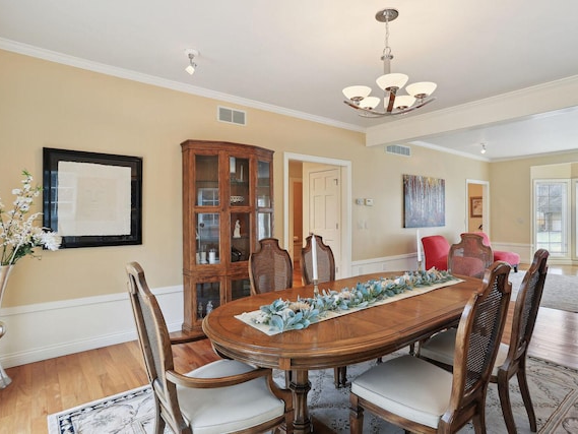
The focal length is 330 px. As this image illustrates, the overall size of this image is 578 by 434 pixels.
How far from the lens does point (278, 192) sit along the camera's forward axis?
453 cm

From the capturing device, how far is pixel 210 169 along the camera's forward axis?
3.65 meters

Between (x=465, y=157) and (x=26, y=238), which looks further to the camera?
(x=465, y=157)

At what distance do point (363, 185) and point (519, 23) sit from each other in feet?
10.7

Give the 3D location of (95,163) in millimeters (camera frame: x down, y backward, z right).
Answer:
(-519, -3258, -1856)

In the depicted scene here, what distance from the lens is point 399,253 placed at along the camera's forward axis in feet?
20.1

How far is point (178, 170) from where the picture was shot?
3.73 meters

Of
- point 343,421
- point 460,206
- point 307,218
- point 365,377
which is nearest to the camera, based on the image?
point 365,377

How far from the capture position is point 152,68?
3344 millimetres

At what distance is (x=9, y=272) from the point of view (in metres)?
2.67

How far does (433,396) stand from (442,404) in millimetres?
52

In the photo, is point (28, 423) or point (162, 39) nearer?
point (28, 423)

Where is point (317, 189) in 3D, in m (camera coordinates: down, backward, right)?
(-0.49, -5.92, 0.52)

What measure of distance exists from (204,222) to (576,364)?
3.77 m

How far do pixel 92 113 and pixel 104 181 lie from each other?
0.66m

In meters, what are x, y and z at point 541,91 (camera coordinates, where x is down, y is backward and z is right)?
(-1.40, -3.60, 2.85)

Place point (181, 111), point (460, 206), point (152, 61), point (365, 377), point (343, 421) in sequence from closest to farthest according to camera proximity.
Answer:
point (365, 377) → point (343, 421) → point (152, 61) → point (181, 111) → point (460, 206)

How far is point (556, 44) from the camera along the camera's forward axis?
2.72m

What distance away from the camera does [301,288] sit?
259 cm

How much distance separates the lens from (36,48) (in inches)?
117

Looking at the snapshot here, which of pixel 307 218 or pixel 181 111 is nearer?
pixel 181 111

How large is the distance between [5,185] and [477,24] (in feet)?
13.3

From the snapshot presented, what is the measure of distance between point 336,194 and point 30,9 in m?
4.20
